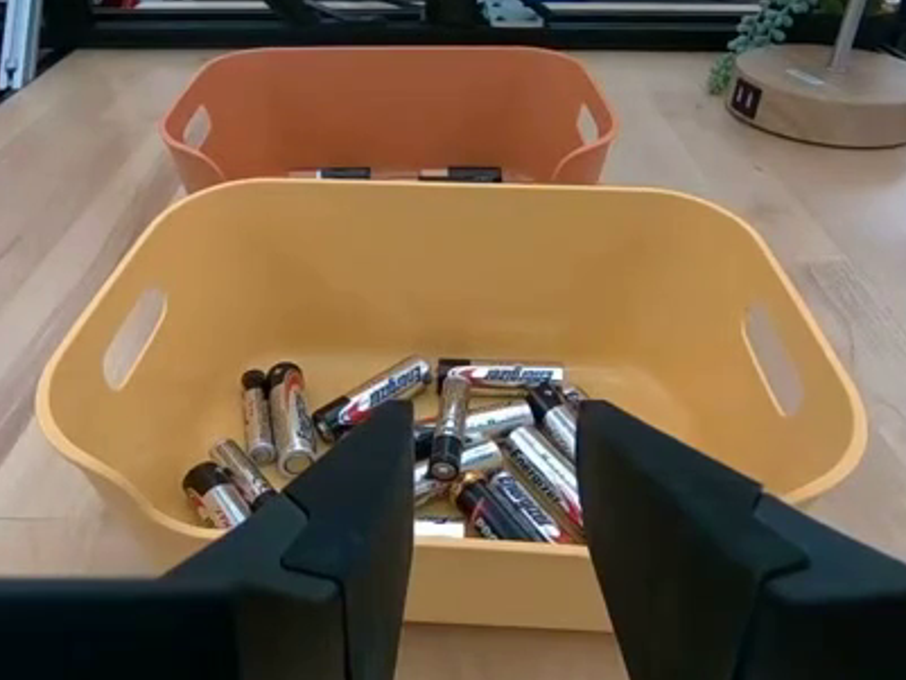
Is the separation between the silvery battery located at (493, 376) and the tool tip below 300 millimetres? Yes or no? yes
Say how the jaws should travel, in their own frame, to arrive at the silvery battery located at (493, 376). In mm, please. 13 to the right, 71 down and 159 forward
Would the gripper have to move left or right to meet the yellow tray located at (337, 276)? left
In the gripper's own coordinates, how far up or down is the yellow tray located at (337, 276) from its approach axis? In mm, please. 37 down
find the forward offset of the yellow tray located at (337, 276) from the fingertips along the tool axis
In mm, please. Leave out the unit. 178
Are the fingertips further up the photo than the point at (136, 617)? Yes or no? yes
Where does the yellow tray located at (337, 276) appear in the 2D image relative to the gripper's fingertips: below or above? above
